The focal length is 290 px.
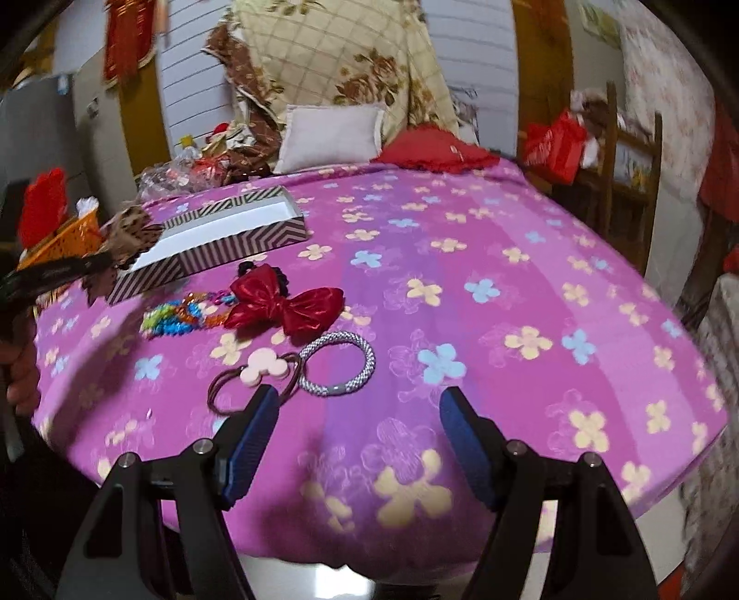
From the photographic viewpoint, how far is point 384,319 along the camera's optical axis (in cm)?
24.0

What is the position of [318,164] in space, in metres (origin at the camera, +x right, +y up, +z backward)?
(-0.143, 0.563, -0.937)

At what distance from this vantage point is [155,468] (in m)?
0.062

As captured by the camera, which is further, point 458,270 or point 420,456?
point 458,270

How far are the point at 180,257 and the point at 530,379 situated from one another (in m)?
0.404

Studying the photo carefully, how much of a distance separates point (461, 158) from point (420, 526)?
0.820 meters

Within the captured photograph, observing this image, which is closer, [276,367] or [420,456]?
[420,456]

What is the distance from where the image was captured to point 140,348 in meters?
0.232

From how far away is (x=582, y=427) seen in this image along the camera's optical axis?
0.453 feet

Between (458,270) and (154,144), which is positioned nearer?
(458,270)

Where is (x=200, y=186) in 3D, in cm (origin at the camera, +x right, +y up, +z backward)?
(-61.1, 50.6, -89.8)

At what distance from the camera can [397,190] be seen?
54.7 cm

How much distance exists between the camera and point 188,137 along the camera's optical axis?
3.358 ft

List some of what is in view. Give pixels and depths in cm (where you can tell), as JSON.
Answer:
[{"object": "wooden chair", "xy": [633, 176]}, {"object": "red bow", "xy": [284, 303], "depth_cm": 23.6}, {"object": "silver bracelet", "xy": [337, 369]}, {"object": "pink mouse-shaped hair tie", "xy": [263, 365]}]

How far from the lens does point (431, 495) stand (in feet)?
0.416

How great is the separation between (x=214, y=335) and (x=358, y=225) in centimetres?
26.2

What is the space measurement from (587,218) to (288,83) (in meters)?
1.341

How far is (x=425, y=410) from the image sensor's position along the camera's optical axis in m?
0.170
